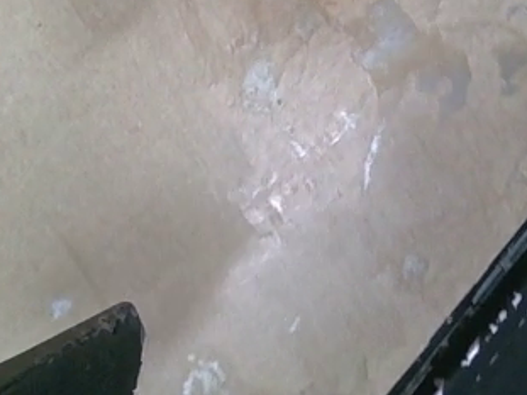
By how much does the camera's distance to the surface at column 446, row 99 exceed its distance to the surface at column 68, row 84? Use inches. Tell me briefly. Just about 1.7in.
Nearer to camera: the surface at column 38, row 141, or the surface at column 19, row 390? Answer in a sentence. The surface at column 19, row 390 is the nearer one.
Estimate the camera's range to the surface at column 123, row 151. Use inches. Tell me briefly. About 8.0in.
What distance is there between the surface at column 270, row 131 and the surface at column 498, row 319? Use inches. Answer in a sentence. That's roughly 4.3in.
